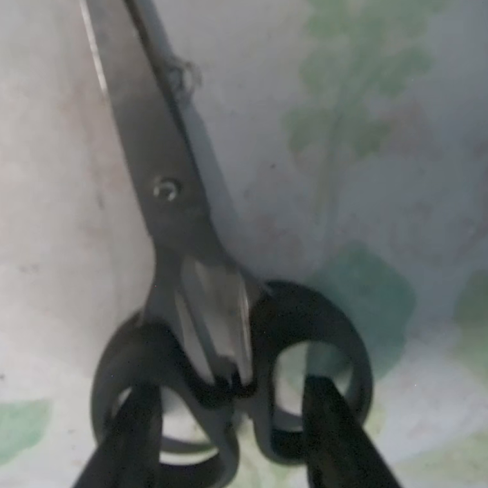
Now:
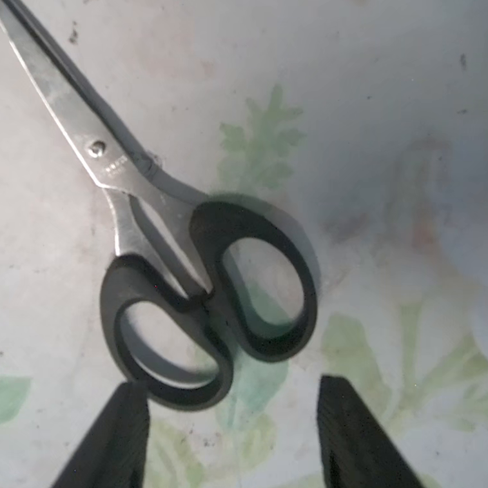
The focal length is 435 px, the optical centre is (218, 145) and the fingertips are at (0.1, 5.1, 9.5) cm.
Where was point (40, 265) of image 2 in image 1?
[27, 261]
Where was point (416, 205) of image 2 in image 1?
out of view
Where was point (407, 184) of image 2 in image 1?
out of view
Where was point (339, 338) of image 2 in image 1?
[480, 301]
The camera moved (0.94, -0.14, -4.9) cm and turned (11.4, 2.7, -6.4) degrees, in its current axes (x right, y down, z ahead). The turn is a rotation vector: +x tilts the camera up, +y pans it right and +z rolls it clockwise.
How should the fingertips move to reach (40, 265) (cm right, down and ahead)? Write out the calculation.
Same point in image 1: (27, 261)
Lens distortion: small
Corrected for the turn = (27, 261) rotated by (-11.4, -2.7, 6.4) degrees = (-31, 338)
Disparity in y = 338 - 265 = 73 px
Pixels from centre = 338 - 145 = 193 px
Depth = (focal length × move down - pixels from centre × move ahead) / disparity = (435 × (-0.14) - 193 × (-4.9)) / 73 = (-60.9 - (-945.7)) / 73 = 884.8 / 73 = 12.1 cm
Right of the camera ≈ -5.0 cm
Down from the camera ≈ 3.1 cm
From the fingertips = (right, down, depth) - fingertips = (-5.0, 3.1, 12.1) - (0.1, 5.1, 9.5) = (-5.1, -2.0, 2.6) cm
If I closed now, would that point be between the fingertips? no
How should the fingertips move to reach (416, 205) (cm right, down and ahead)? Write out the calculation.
Same point in image 1: out of view, so can't triangulate
Depth ≈ 12.4 cm
Right of the camera = (x - centre x) × depth / focal length = (416 - 218) × 12.4 / 435 = 5.6 cm
Down from the camera = (y - centre y) × depth / focal length = (205 - 145) × 12.4 / 435 = 1.7 cm
From the fingertips = (right, down, depth) - fingertips = (5.6, 1.7, 12.4) - (0.1, 5.1, 9.5) = (5.5, -3.4, 2.9) cm
If I closed now, would that point be between the fingertips? no
